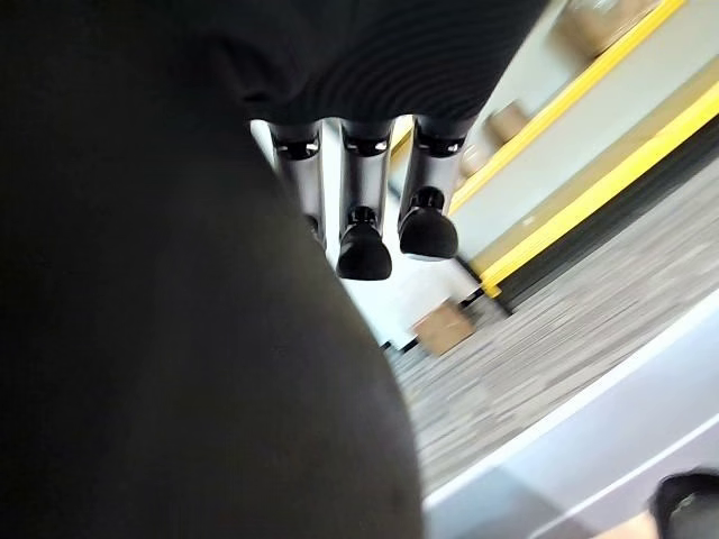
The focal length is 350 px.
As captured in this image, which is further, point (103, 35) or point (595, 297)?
point (595, 297)

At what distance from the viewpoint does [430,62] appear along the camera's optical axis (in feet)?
0.22

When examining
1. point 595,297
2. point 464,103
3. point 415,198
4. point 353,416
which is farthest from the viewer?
point 595,297

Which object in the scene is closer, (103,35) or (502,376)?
(103,35)

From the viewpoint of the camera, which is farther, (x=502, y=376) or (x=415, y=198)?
(x=502, y=376)

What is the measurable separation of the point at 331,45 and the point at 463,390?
4.070ft

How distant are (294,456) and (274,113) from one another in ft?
0.22

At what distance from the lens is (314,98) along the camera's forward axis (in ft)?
0.24

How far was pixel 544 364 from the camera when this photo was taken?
1.00 meters

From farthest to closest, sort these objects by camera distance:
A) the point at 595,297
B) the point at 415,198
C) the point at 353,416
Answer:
the point at 595,297 → the point at 415,198 → the point at 353,416

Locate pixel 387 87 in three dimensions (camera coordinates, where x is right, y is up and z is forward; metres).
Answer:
(0.009, 0.040, 0.071)

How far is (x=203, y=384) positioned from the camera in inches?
1.79

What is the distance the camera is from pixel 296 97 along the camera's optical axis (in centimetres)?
7.1

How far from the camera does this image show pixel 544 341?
106.6 cm

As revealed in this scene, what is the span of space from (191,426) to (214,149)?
1.47 inches

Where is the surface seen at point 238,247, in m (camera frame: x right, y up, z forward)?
(-0.015, 0.006, 0.052)

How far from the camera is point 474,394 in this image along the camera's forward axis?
3.648ft

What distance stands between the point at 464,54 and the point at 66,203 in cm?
7.0

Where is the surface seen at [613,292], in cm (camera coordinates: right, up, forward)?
(77.4, -1.8, 101.5)

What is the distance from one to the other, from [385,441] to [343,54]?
7.0 cm

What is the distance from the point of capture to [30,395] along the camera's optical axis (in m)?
0.04

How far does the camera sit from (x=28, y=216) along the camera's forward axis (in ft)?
0.13
